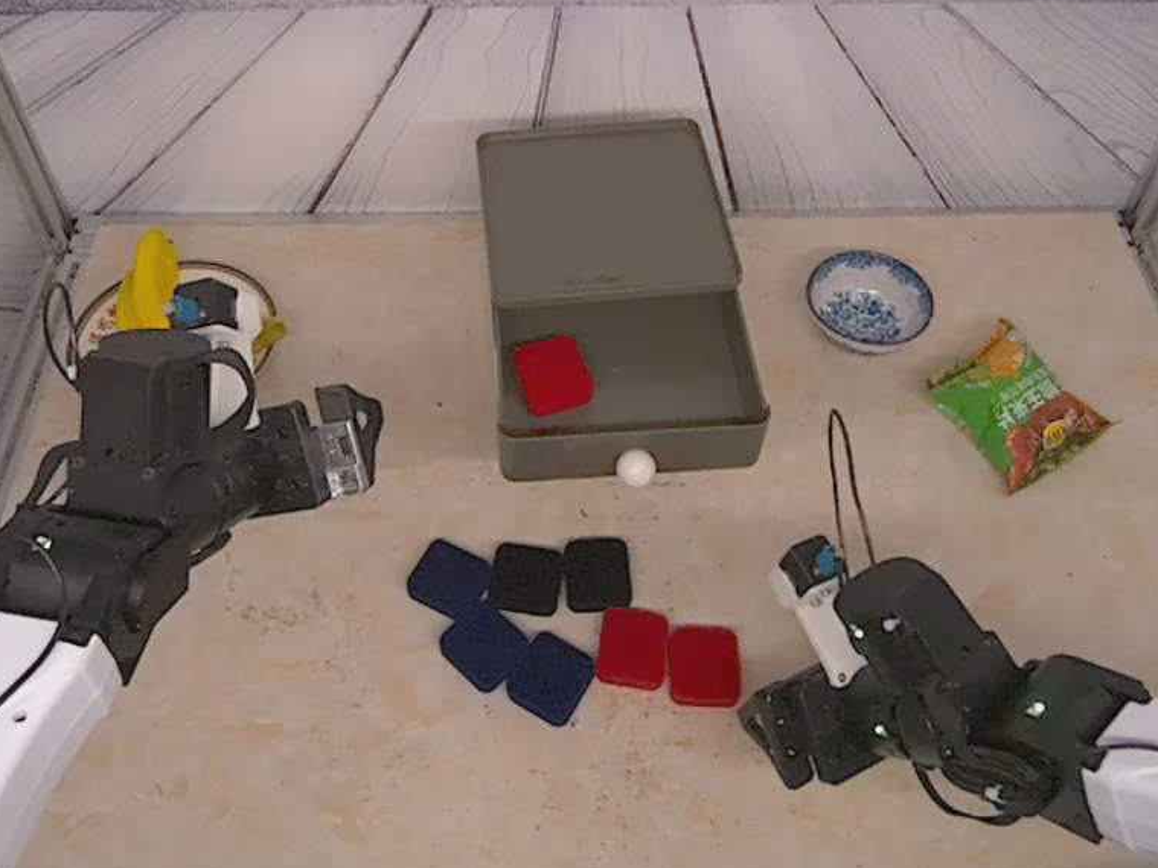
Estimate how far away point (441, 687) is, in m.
0.907
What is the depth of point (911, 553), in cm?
98.8
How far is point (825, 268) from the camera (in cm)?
113.3
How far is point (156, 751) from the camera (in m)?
0.879
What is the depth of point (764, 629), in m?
0.941
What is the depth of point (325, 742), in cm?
88.2
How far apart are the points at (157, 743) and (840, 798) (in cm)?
51.7
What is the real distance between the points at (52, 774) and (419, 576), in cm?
48.3
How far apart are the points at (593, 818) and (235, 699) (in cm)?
29.2
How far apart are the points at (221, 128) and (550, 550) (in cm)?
55.6
